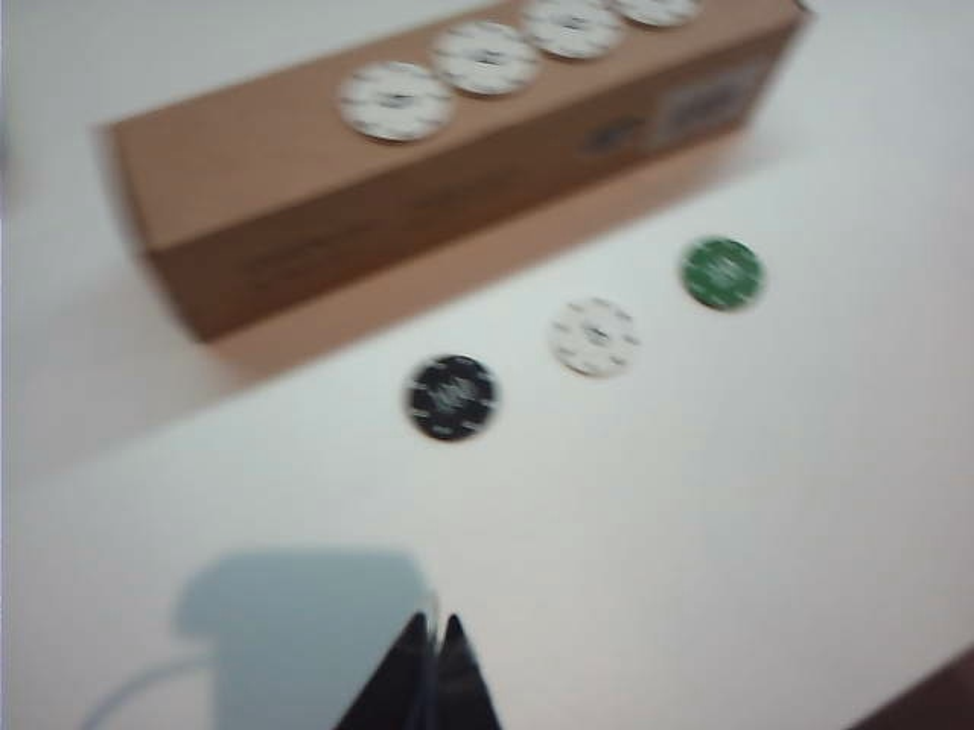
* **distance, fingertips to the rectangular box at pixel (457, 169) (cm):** 22
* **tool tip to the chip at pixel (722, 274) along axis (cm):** 24
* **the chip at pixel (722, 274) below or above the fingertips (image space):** above
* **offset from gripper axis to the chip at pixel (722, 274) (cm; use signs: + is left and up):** [-11, -4]
